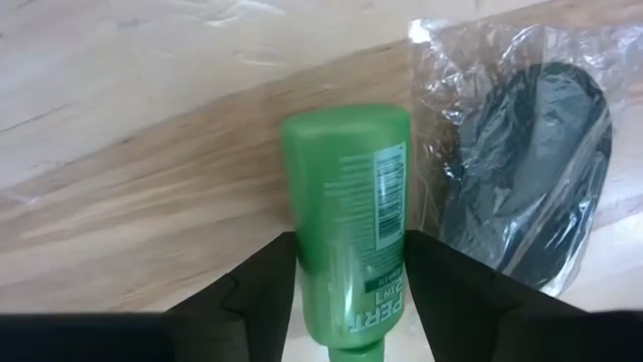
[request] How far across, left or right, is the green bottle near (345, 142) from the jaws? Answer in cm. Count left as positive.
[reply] +0.5
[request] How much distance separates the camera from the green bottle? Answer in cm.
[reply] 8.3
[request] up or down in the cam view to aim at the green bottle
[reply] up
